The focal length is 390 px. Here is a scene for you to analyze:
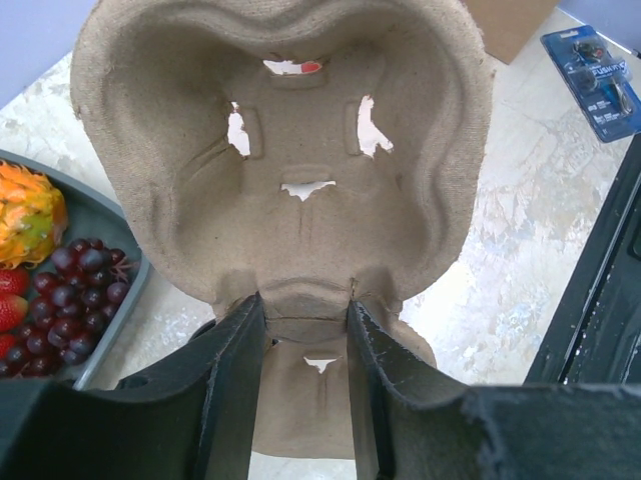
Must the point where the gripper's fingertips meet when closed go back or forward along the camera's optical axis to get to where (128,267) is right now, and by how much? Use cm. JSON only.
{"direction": "forward", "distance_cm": 26.4}

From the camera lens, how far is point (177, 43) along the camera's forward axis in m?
0.095

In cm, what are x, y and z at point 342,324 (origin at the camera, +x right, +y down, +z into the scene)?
(0.5, 2.9, 14.0)

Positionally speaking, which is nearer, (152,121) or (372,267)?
(152,121)

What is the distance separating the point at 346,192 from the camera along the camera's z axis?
0.139m

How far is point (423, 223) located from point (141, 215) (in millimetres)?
82

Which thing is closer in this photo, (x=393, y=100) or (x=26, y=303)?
(x=393, y=100)

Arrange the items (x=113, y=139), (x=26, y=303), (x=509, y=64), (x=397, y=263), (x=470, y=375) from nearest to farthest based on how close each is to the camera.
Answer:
1. (x=113, y=139)
2. (x=397, y=263)
3. (x=26, y=303)
4. (x=470, y=375)
5. (x=509, y=64)

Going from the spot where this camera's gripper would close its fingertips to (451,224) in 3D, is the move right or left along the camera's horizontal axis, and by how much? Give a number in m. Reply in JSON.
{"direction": "right", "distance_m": 0.044}

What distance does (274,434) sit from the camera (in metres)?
0.166

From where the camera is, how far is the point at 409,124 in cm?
10.8

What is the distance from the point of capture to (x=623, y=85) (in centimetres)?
58.7

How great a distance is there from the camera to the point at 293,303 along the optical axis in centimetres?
13.4

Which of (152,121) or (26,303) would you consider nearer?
(152,121)

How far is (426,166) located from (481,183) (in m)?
0.460

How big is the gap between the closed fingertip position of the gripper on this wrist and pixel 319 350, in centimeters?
2.3

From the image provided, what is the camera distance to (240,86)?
0.123 metres

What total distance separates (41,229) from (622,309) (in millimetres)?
664

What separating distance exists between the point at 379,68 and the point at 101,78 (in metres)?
0.072

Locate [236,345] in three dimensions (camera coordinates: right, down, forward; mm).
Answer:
(-22, 25, 97)

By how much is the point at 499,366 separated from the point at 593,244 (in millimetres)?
220

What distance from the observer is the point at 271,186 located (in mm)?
142

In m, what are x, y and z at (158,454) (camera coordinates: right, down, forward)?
(-0.023, 0.030, 0.054)

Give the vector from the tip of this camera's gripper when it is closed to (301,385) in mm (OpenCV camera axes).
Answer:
(-2, 36, 16)

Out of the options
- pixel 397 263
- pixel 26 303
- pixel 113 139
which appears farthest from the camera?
pixel 26 303

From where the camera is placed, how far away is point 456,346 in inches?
17.97

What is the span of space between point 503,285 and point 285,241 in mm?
422
